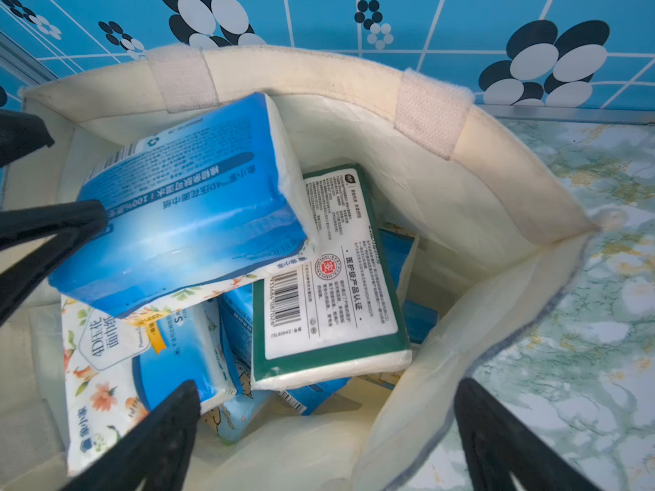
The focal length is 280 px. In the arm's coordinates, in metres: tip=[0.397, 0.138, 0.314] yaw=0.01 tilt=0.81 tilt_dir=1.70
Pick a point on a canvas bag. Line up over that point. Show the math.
Canvas bag: at (461, 184)
Where the gripper would land: (338, 375)
Error right in the image ≈ 0.070 m
Error up in the image ≈ 0.091 m
Image right, in the arm's axes = (cos(yaw), sin(yaw)) = (cos(0.01), sin(0.01)) = (1.000, 0.010)
Image up, in the arm's axes = (-sin(yaw), cos(yaw)) = (-0.010, 1.000)
Move = error right × image right + error up × image up = 0.070 × (1.000, 0.010) + 0.091 × (-0.010, 1.000) = (0.069, 0.092) m
New position = tip + move = (0.397, 0.138) + (0.069, 0.092) = (0.466, 0.230) m
Distance to move = √(0.069² + 0.092²) = 0.115 m
Lined up already (within 0.02 m)? 0.115 ≥ 0.02, so no
